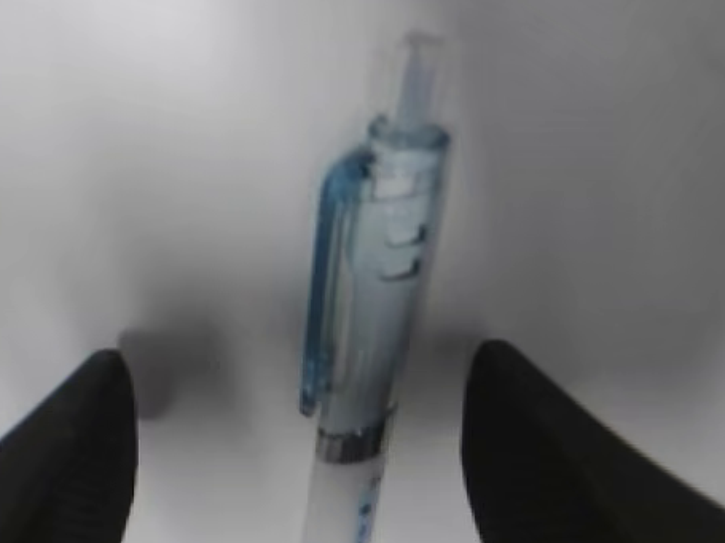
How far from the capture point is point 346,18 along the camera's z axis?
0.323ft

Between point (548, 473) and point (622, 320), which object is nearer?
point (548, 473)

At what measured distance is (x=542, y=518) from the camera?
0.302 ft

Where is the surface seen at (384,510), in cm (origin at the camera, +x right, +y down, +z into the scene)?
(0.4, 4.2, 14.0)

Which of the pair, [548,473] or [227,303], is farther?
[227,303]

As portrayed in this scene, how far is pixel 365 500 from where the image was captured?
133 mm

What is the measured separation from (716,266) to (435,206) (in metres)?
0.043

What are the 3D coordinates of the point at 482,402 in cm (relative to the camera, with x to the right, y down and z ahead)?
(1.7, 1.8, 11.3)

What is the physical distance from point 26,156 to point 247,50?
0.113 ft

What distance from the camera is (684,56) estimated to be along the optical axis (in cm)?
10.4

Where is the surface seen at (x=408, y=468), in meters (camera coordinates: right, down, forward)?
(0.008, 0.034, 0.136)

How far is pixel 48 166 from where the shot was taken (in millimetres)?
106

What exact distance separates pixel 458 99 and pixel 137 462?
73mm

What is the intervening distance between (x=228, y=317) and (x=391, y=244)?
28 mm

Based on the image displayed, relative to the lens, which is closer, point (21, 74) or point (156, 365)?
point (21, 74)

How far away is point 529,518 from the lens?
0.096 m

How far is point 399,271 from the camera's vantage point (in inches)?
4.52

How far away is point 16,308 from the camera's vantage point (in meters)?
0.116

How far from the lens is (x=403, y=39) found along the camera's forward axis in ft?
0.329
